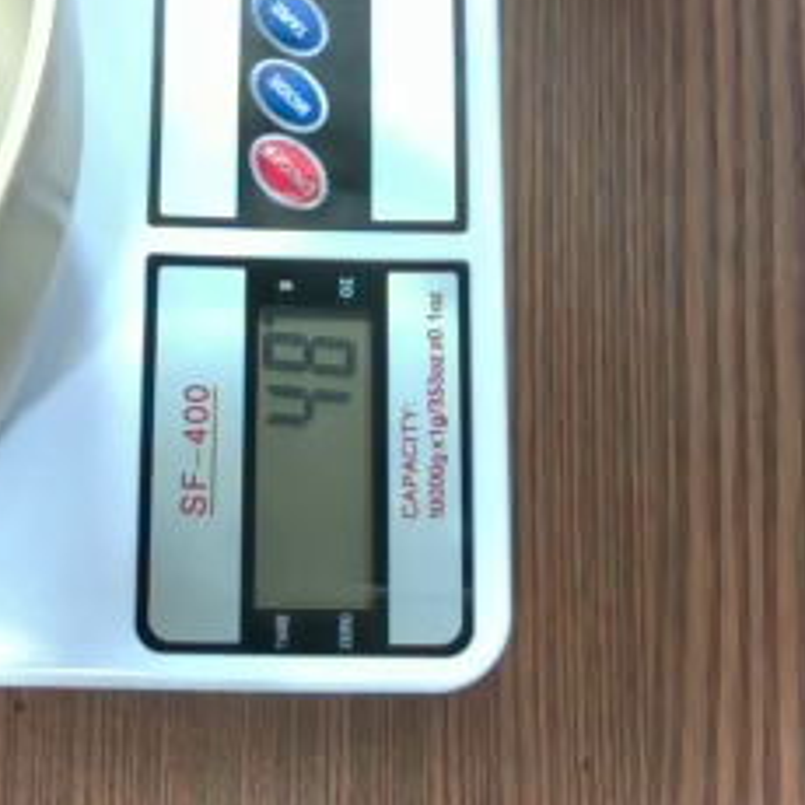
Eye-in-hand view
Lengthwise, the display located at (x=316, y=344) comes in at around 5.2cm.
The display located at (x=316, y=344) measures 2.0cm across.
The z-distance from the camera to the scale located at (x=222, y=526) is 19.1cm.
